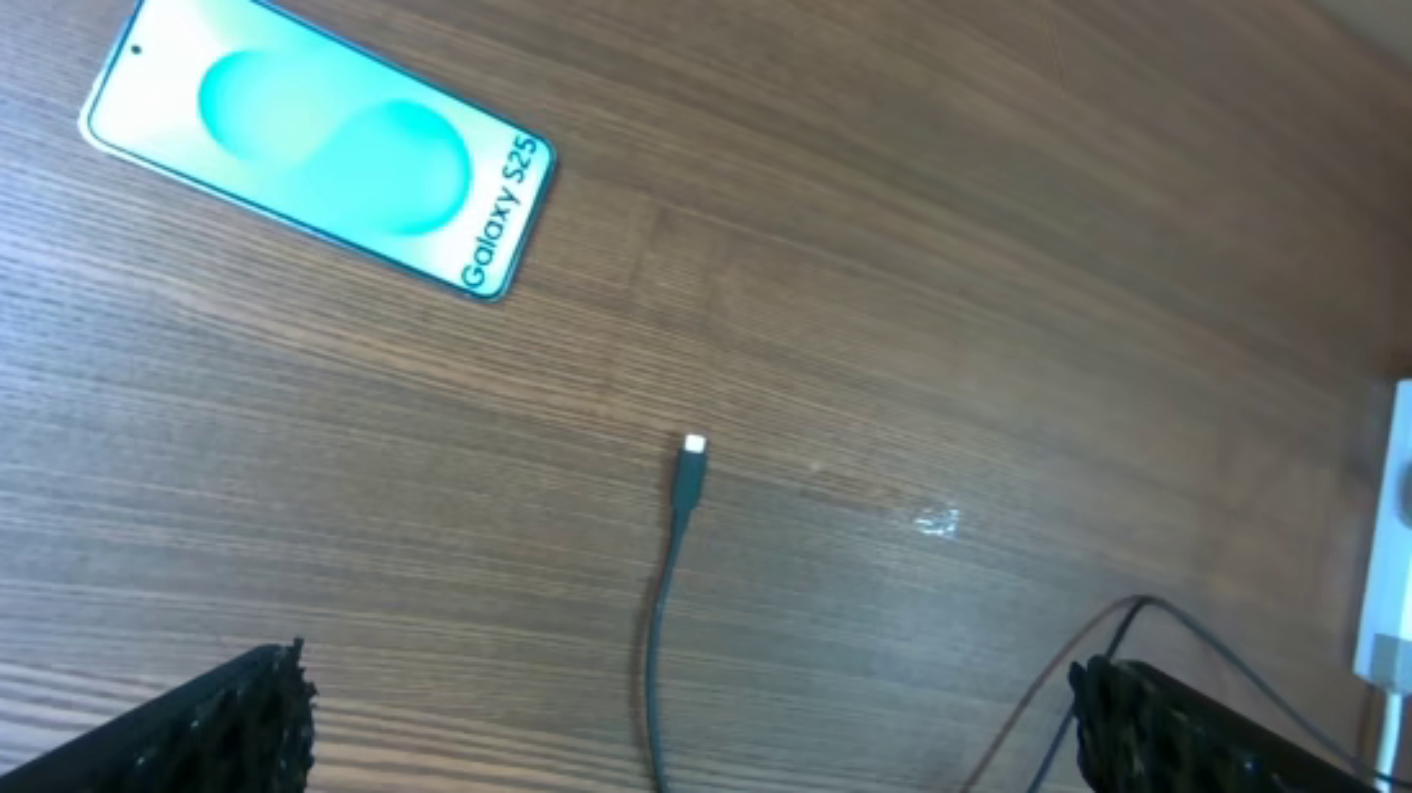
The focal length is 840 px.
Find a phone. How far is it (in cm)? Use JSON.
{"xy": [238, 99], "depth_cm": 29.4}
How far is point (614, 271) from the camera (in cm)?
35.0
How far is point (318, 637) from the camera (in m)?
0.305
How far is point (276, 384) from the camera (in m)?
0.301
